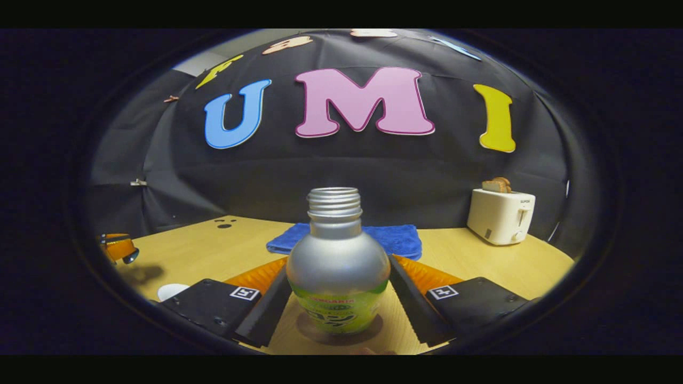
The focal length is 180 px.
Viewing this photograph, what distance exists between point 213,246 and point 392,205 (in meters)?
0.54

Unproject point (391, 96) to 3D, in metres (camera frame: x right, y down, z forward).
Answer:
(0.130, -0.305, 0.369)

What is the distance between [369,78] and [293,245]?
1.752ft

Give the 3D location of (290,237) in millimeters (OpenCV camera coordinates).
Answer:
(-135, 118, 413)

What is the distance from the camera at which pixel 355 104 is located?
0.39m

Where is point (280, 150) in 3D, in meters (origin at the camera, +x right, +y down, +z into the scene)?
(-0.189, -0.160, 0.471)

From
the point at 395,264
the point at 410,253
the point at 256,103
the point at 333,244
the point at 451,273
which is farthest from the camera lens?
the point at 256,103

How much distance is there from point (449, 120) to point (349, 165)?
326 millimetres

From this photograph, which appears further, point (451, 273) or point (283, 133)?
point (283, 133)

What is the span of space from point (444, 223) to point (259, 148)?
64.9 centimetres

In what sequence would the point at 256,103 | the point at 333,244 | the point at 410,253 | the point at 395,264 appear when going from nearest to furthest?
1. the point at 333,244
2. the point at 395,264
3. the point at 410,253
4. the point at 256,103

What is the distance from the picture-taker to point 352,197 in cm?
10.3

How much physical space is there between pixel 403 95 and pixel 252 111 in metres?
0.46

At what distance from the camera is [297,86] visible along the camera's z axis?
1.302 ft

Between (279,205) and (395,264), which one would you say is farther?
(279,205)

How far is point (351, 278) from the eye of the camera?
89 mm

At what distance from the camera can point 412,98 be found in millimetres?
359

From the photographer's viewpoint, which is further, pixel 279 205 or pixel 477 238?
pixel 279 205

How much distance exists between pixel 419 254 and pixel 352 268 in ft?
0.95

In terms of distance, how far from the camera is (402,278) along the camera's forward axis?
0.11m

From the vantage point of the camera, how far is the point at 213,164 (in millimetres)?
460

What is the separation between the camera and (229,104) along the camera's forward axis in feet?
1.35

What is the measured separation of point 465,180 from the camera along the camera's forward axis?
1.322 ft
